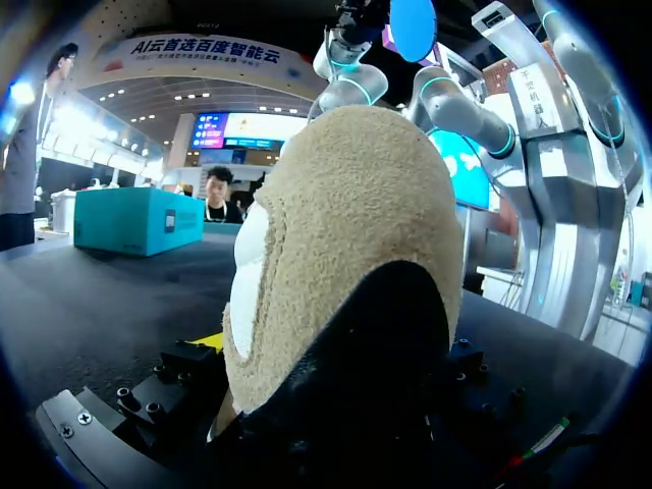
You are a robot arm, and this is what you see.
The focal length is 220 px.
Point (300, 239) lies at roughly 5.5 centimeters from the camera.
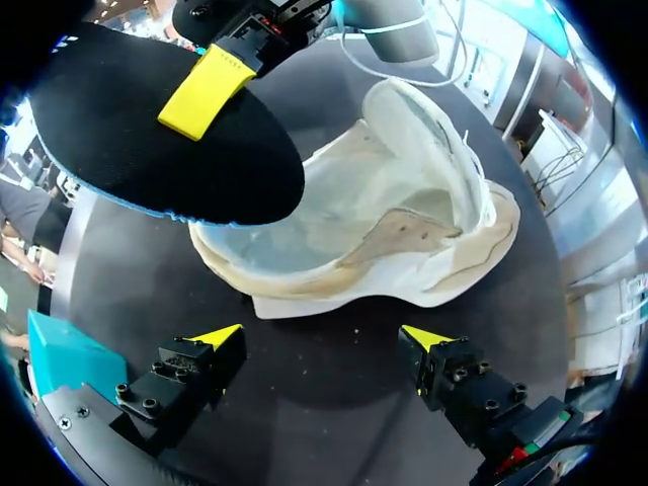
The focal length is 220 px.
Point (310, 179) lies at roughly 14.0 centimeters from the camera.
